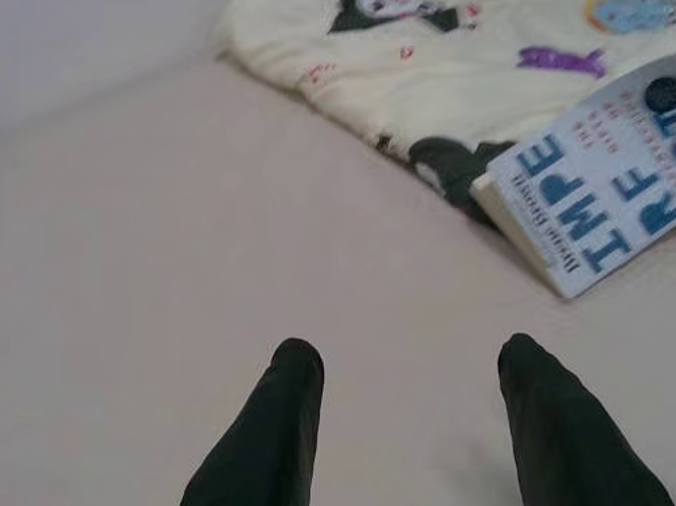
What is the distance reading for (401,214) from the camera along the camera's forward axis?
0.55 meters

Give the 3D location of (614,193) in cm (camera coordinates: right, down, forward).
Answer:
(24.0, -5.1, 46.2)

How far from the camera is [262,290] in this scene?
0.50 m

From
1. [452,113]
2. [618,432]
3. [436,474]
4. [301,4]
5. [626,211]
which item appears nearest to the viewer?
[618,432]

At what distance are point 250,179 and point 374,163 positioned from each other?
0.460ft

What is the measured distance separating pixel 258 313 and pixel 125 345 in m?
0.12

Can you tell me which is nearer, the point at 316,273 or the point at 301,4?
the point at 316,273

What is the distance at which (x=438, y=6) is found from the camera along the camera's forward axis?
789 mm

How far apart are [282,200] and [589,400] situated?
52.8 cm

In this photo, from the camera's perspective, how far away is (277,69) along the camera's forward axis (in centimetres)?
73.8

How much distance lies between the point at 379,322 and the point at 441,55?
371 mm

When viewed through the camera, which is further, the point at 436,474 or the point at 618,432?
the point at 436,474

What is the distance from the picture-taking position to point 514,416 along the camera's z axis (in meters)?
0.09

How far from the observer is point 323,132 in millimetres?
671

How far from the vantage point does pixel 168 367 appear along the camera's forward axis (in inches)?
18.03

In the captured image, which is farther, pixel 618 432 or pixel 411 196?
pixel 411 196

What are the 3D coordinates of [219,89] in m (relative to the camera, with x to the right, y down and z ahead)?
(-0.164, -0.228, 0.780)

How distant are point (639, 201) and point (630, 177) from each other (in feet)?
0.07

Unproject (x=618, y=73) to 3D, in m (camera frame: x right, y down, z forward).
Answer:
(0.278, -0.178, 0.531)

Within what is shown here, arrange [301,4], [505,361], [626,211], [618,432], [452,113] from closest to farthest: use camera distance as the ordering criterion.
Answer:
[618,432]
[505,361]
[626,211]
[452,113]
[301,4]

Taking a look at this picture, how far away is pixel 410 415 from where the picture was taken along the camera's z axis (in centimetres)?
40.4

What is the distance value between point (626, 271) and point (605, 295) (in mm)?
35

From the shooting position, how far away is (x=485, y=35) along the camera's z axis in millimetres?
709
